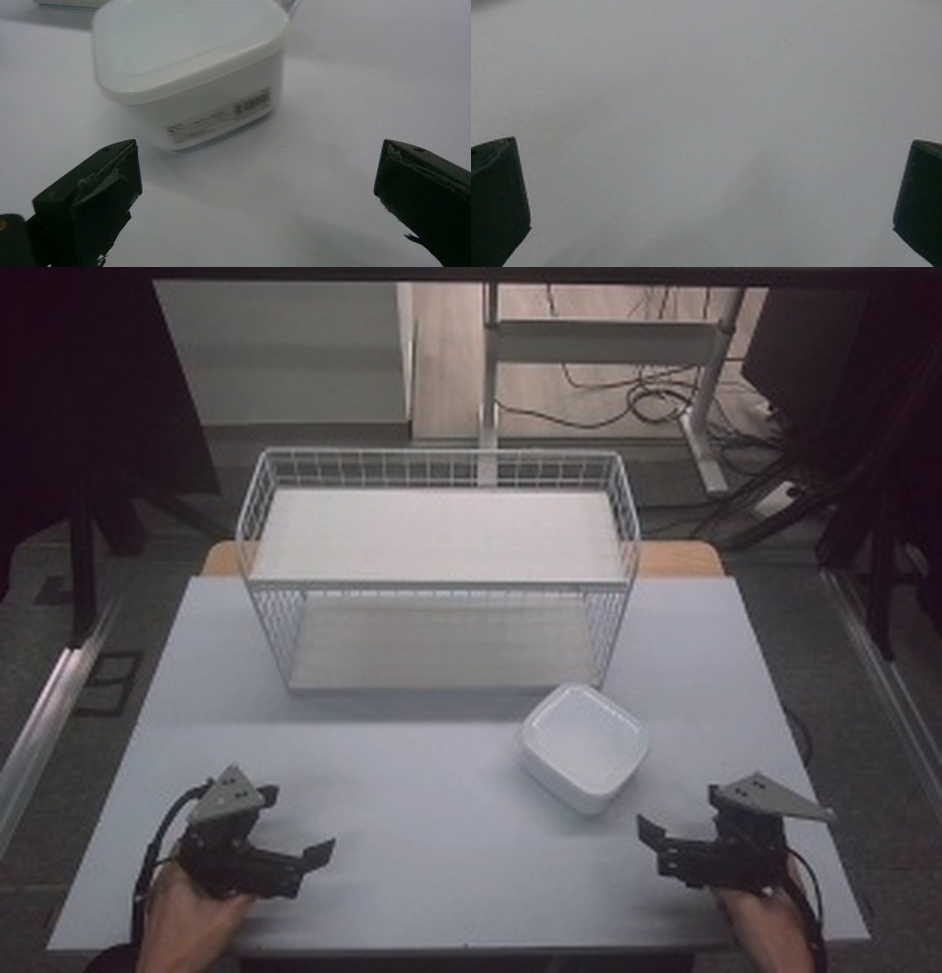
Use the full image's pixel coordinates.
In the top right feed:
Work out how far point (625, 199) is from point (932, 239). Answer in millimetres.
Approx. 93 mm
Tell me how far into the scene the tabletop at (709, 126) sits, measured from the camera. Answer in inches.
Approx. 6.4 in
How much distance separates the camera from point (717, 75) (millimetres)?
Approx. 180 mm
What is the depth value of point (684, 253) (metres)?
Approx. 0.127 m
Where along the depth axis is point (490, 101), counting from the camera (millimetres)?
Approx. 145 mm
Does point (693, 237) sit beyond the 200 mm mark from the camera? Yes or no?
No
